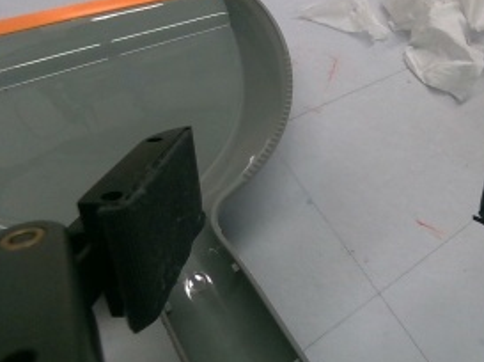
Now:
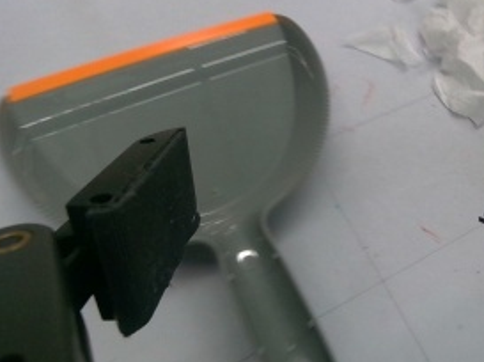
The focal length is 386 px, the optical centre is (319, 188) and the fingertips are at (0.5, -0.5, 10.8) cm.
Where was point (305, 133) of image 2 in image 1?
[261, 115]
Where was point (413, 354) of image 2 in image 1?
out of view
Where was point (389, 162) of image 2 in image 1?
[367, 146]
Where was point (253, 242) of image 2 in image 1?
[203, 255]
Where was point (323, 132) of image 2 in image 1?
[285, 114]
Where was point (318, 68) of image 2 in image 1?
[274, 40]
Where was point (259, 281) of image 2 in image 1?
[214, 307]
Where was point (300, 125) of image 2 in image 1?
[253, 105]
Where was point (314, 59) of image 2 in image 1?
[269, 30]
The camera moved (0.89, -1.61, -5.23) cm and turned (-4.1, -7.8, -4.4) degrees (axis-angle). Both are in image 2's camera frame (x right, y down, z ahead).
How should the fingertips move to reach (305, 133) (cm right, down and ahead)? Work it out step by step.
Match in image 1: (261, 115)
Lens distortion: small
Without the rotation = (261, 115) rotated by (4.1, 7.8, 4.4) degrees = (320, 85)
Shift in y = 85 − 133 = -48 px
Pixels from centre = 85 − 188 = -103 px
Depth = (focal length × move down − pixels from centre × move ahead) / shift = (386 × (-1.61) − (-103) × (-5.23)) / (-48) = (-621.46 − 538.69) / (-48) = -1160.15 / (-48) = 24.2 cm
Right of the camera = (x − centre x) × depth / focal length = (305 − 319) × 24.2 / 386 = -0.9 cm
Down from the camera = (y − centre y) × depth / focal length = (133 − 188) × 24.2 / 386 = -3.4 cm
From the fingertips = (right, down, depth) − fingertips = (-0.9, -3.4, 24.2) − (0.5, -0.5, 10.8) = (-1.4, -2.9, 13.4) cm
Between the fingers? no
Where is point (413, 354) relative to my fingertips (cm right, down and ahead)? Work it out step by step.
Match in image 1: out of view, so can't triangulate
Depth ≈ 19.9 cm
Right of the camera = (x − centre x) × depth / focal length = (413 − 319) × 19.9 / 386 = 4.8 cm
Down from the camera = (y − centre y) × depth / focal length = (354 − 188) × 19.9 / 386 = 8.6 cm
From the fingertips = (right, down, depth) − fingertips = (4.8, 8.6, 19.9) − (0.5, -0.5, 10.8) = (4.3, 9.1, 9.1) cm
Between the fingers? no
